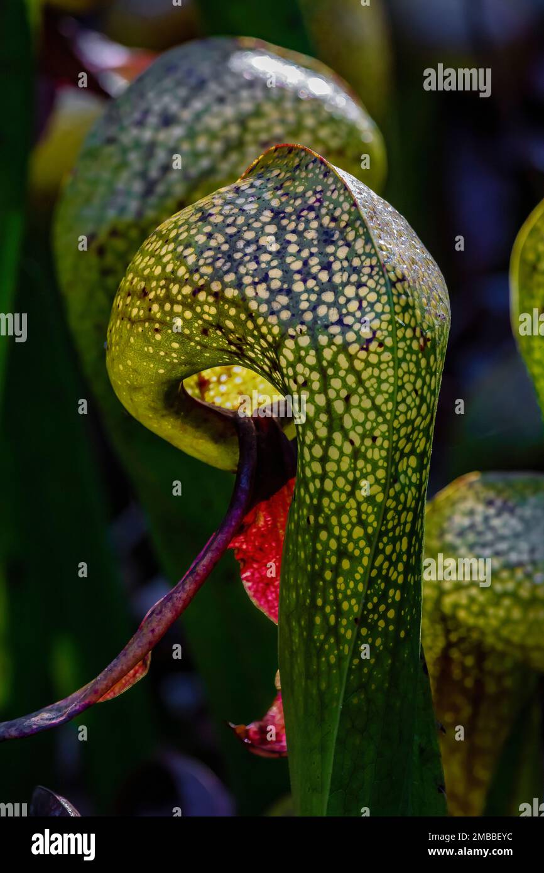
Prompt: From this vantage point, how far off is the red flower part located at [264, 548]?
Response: 23.9 cm.

